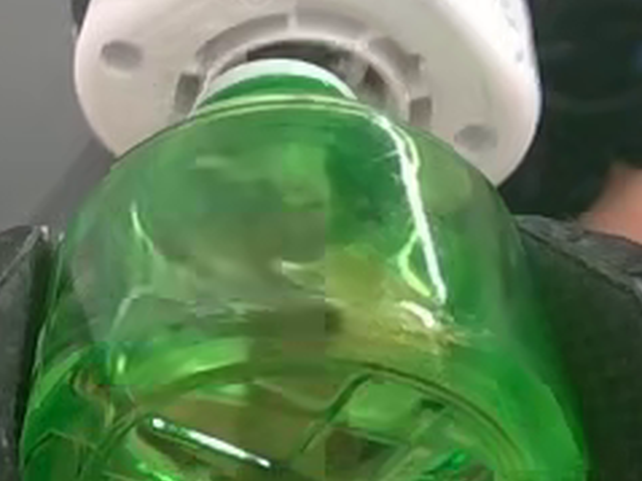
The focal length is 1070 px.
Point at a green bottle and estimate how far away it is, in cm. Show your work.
Pixel: (299, 431)
Edges: (38, 354), (552, 354)
Size in pixels = 552 - 38 = 514 px
Real size: about 4.0 cm
Distance from the camera = focal length * real size / size in pixels = 1070 * 4.0 / 514 = 8.3 cm
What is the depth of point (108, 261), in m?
0.088
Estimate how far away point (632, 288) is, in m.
0.076
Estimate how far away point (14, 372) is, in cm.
8.3
